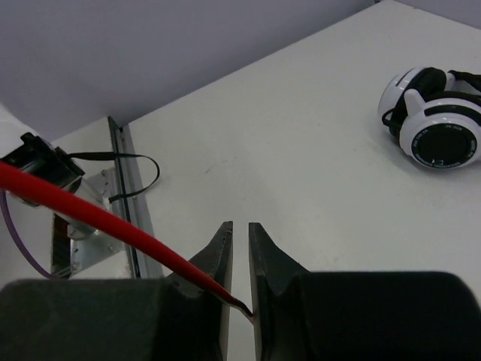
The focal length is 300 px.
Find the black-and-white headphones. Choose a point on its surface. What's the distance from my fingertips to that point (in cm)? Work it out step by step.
Where the fingertips would meet: pixel (240, 229), depth ≈ 14.9 cm
Black-and-white headphones: pixel (434, 120), depth ≈ 33.8 cm
Ahead = object depth − fingertip depth = 33.8 − 14.9 = 18.9 cm
Right of the fingertips ≈ 22.2 cm
Down from the fingertips ≈ -9.5 cm
Straight-line distance = √(ahead² + right² + down²) = √(18.9² + 22.2² + (-9.5)²) = 30.7 cm
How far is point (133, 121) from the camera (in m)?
0.67
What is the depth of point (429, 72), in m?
0.38
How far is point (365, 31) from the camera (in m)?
0.65
